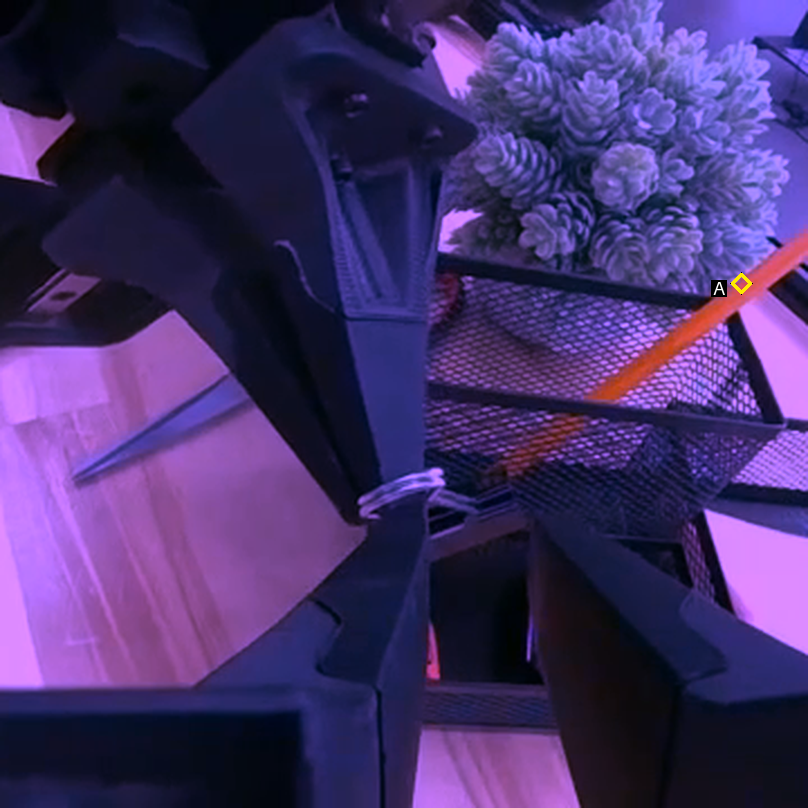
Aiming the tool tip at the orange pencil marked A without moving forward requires eight centimetres to the right and one centimetre up.
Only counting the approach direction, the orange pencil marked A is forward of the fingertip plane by eleven centimetres.
